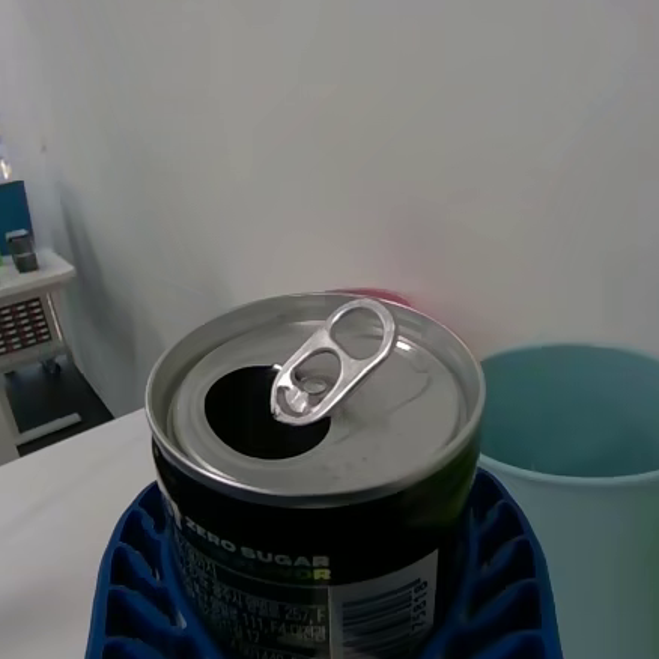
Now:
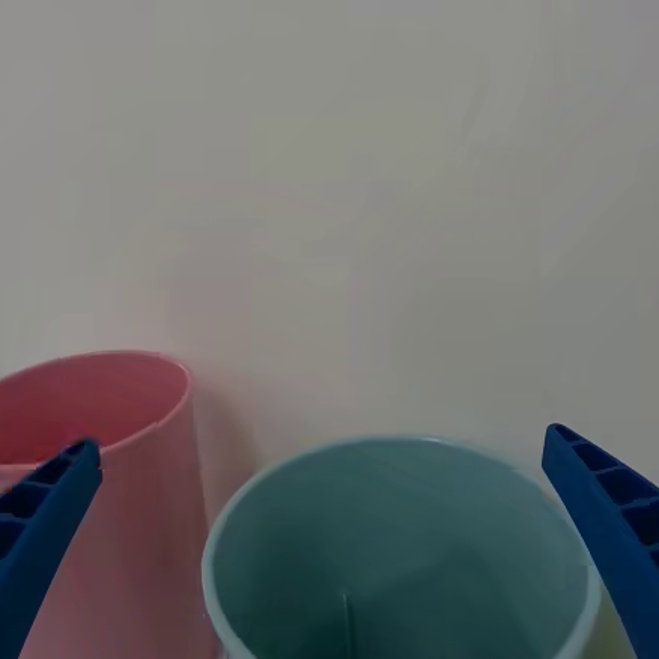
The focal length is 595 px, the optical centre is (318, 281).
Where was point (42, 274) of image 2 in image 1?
[294, 233]
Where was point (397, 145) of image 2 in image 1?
[584, 114]
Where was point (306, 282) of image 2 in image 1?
[509, 226]
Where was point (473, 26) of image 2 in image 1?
[645, 17]
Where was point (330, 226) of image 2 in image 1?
[529, 181]
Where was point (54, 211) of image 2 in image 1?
[305, 183]
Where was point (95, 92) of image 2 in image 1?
[341, 89]
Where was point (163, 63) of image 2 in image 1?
[395, 63]
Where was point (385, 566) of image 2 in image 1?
[571, 446]
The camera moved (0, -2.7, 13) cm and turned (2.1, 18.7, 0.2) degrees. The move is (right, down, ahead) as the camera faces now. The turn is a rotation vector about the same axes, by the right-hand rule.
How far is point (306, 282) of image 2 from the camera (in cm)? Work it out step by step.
In image 1: (509, 226)
Lens distortion: small
Corrected for the turn = (509, 226) rotated by (-2.1, -18.7, -0.2) degrees = (308, 250)
Shift in y = 250 - 282 = -32 px
Pixels from centre = 250 - 281 = -31 px
Depth = (focal length * move down - pixels from centre * move ahead) / shift = (595 * (-2.7) - (-31) * 13) / (-32) = (-1606.5 - (-403)) / (-32) = -1203.5 / (-32) = 37.6 cm
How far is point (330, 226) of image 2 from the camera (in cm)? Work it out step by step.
In image 1: (529, 181)
Lens distortion: small
Corrected for the turn = (529, 181) rotated by (-2.1, -18.7, -0.2) degrees = (326, 208)
Shift in y = 208 - 226 = -18 px
Pixels from centre = 208 - 281 = -73 px
Depth = (focal length * move down - pixels from centre * move ahead) / shift = (595 * (-2.7) - (-73) * 13) / (-18) = (-1606.5 - (-949)) / (-18) = -657.5 / (-18) = 36.5 cm
